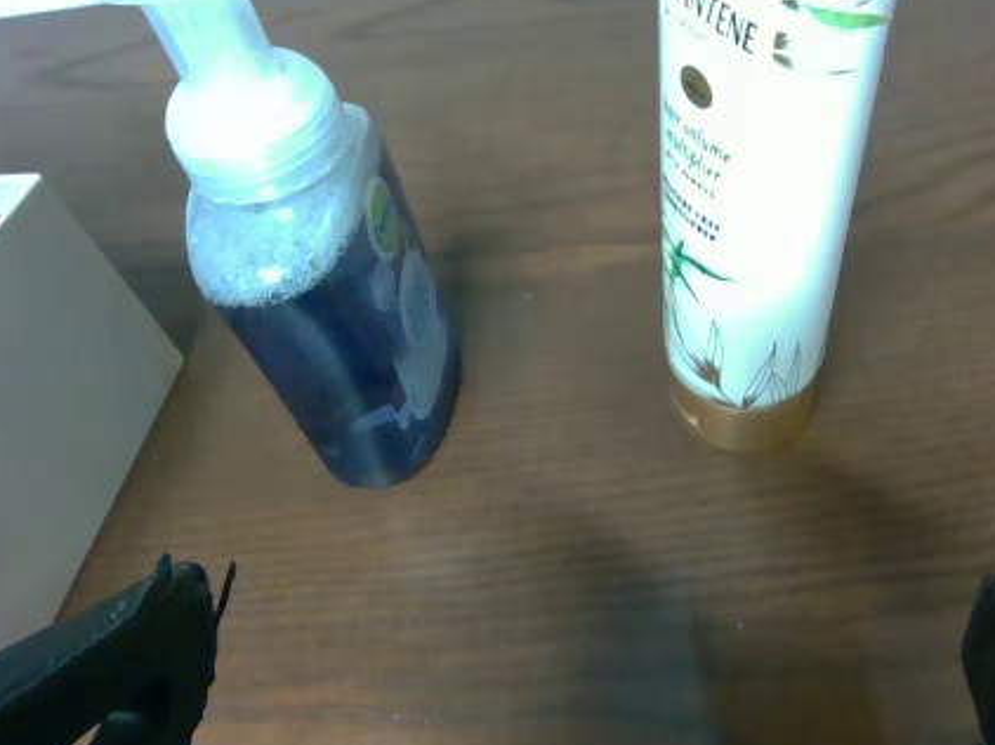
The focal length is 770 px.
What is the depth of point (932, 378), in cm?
26.0
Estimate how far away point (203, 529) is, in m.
0.254
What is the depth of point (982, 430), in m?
0.245
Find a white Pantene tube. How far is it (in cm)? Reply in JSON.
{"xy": [774, 3], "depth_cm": 13.8}
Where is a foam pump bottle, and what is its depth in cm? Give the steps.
Location: (302, 239)
Opposite edges: (187, 231), (387, 158)
Apparent size = √((387 − 187)² + (231 − 158)²) = 213 px
Physical size ≈ 5.5 cm
Depth = focal length × physical size / apparent size = 770 × 5.5 / 213 = 19.9 cm
